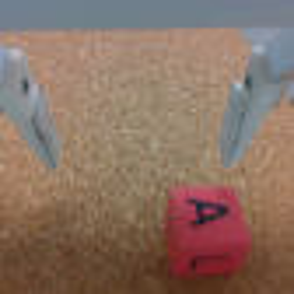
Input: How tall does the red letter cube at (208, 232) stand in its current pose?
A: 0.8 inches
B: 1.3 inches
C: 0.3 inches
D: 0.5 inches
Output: B: 1.3 inches
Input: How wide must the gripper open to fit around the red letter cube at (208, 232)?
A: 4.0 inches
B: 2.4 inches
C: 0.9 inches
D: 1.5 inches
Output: D: 1.5 inches
